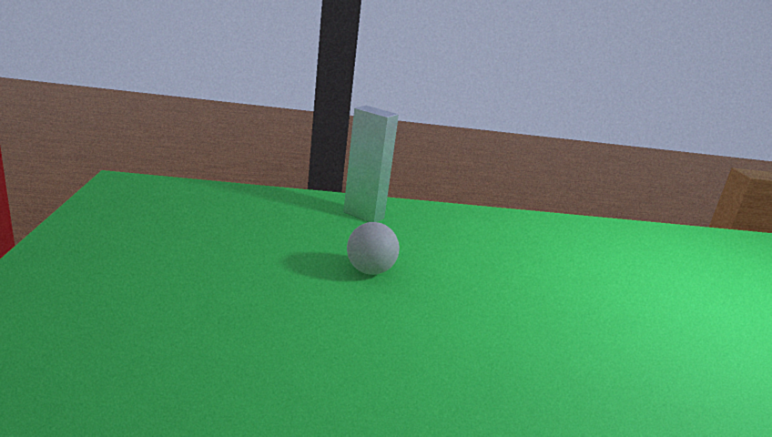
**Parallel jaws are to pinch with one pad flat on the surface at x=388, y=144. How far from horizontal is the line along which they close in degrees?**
1

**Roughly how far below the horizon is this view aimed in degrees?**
24

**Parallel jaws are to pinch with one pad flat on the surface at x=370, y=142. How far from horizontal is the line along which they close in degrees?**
0

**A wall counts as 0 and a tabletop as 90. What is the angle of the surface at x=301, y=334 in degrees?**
90

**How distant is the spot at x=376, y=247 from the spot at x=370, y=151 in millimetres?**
198

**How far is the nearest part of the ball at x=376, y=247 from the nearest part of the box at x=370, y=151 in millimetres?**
115

